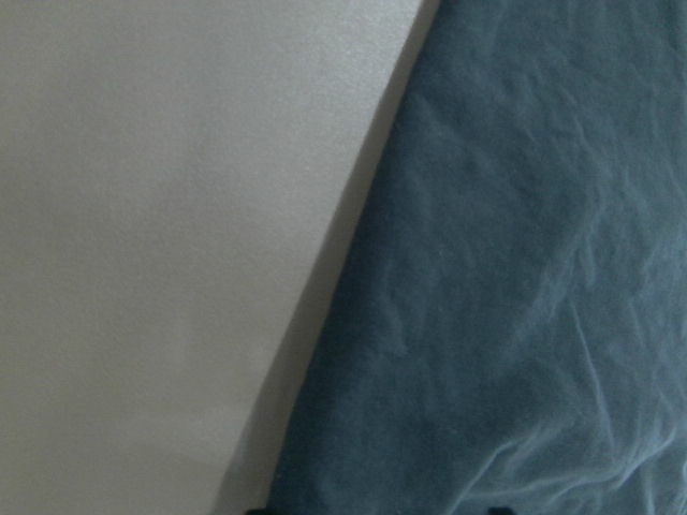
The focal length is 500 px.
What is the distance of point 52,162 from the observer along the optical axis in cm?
11.3

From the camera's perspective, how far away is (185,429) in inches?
5.45

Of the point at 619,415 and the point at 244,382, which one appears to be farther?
the point at 619,415

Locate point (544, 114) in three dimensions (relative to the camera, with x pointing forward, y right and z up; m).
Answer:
(0.199, 0.080, 0.059)

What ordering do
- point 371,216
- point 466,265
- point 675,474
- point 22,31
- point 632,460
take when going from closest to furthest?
point 22,31 < point 371,216 < point 466,265 < point 632,460 < point 675,474

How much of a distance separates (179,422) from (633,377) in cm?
23.6

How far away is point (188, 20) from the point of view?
0.409 ft

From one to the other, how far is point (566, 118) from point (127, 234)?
6.92 inches

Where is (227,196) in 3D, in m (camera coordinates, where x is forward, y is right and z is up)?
(0.135, -0.032, 0.017)

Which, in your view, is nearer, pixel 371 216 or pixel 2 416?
pixel 2 416

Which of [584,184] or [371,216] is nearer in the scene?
[371,216]

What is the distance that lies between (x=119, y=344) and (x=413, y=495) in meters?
0.118

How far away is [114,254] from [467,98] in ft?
0.414

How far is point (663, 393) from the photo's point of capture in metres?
0.284

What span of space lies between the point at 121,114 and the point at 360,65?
0.232 ft

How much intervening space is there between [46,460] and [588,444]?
228mm

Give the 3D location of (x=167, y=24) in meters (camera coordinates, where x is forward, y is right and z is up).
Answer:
(0.122, -0.043, 0.058)

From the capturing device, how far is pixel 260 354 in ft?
0.482

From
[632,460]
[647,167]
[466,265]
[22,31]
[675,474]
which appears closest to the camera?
[22,31]

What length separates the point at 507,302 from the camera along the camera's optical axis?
0.649 feet

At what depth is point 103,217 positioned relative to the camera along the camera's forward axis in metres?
0.120

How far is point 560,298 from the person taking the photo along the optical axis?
219 millimetres

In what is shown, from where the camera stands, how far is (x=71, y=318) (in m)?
0.120
